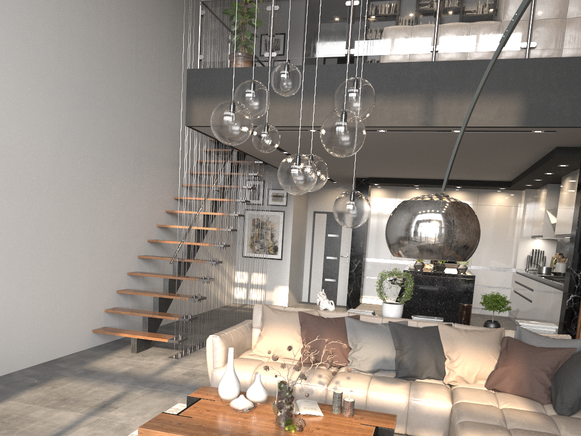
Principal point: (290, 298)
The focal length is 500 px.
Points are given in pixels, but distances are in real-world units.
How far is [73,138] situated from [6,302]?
6.44 feet

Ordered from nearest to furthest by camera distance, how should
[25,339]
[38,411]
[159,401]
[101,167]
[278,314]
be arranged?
[38,411], [159,401], [278,314], [25,339], [101,167]

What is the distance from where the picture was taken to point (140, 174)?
22.3 feet

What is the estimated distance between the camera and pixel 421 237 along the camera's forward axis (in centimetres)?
160

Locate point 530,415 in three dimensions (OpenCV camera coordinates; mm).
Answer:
(1663, 809, 3436)

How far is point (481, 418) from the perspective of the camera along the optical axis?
337 centimetres

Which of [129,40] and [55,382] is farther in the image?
[129,40]

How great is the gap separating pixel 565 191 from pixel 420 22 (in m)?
3.32

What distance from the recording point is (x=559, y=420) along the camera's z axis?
11.1 ft

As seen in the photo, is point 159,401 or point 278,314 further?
point 278,314

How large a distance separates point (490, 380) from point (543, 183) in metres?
4.96

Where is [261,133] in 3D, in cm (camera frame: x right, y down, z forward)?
(-18, -107, 320)

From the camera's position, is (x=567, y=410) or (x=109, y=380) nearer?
(x=567, y=410)

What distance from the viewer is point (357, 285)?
9.58m

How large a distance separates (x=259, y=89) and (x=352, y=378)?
7.65 feet

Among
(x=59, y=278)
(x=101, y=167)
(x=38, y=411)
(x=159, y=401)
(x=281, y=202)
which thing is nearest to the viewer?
(x=38, y=411)

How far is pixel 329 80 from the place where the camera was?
5007mm

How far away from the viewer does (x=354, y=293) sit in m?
9.62

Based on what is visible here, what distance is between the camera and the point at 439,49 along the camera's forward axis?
4768 millimetres

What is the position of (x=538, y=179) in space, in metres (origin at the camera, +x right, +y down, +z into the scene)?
(3.67, -1.76, 7.34)

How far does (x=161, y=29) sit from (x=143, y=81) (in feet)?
3.04

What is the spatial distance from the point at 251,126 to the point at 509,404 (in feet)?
8.89

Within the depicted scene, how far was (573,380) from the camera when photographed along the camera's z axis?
359 cm
